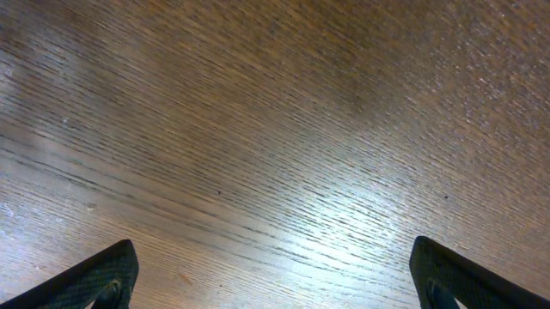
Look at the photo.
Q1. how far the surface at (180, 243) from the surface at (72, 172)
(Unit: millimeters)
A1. Roughly 61 millimeters in a straight line.

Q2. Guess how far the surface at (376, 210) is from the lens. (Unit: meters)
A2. About 0.134 meters from the camera.

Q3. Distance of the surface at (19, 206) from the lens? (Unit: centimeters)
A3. That's 13.7 centimeters.

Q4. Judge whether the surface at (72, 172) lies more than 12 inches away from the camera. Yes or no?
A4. No.

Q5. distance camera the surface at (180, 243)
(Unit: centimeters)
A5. Roughly 14.7 centimeters.

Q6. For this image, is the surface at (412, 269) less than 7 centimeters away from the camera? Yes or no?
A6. No.

